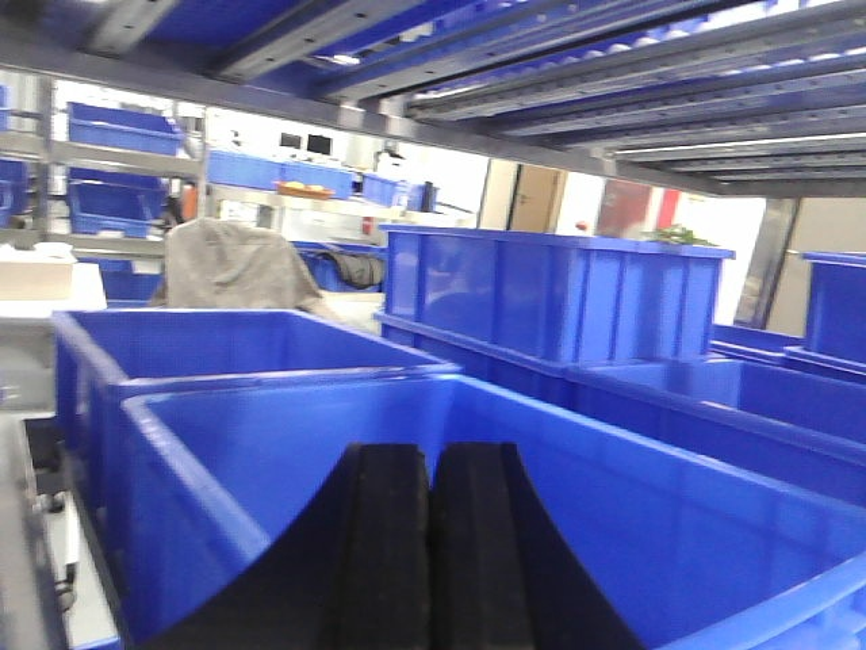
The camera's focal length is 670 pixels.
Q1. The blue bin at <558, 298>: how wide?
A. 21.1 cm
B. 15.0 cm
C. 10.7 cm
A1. B.

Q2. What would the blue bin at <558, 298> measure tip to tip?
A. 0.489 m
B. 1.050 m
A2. A.

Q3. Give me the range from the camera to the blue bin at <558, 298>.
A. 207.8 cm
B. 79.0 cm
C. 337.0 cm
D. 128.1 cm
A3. B.

